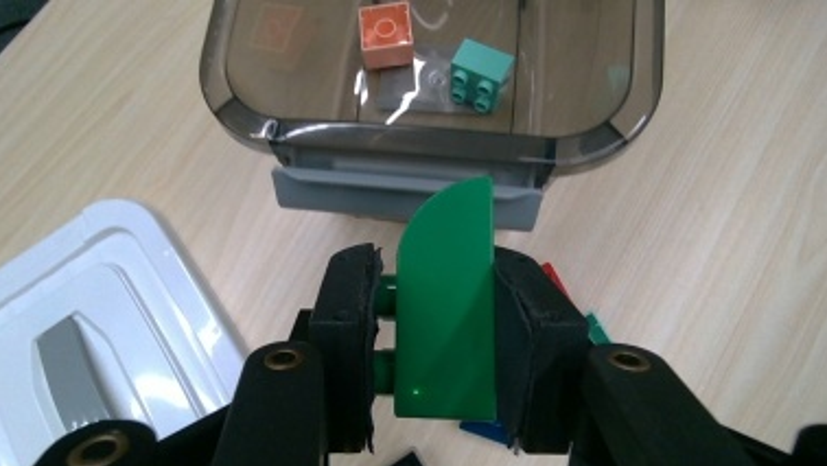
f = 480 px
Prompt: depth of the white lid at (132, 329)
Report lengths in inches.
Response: approx. 11 in

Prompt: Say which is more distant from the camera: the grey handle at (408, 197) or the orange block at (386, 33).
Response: the orange block

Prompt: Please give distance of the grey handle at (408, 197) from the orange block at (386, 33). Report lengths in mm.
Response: approx. 187 mm

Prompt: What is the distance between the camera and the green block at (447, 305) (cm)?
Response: approx. 9 cm

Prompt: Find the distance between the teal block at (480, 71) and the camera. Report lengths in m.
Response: approx. 0.27 m

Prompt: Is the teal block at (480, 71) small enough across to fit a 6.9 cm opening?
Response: yes

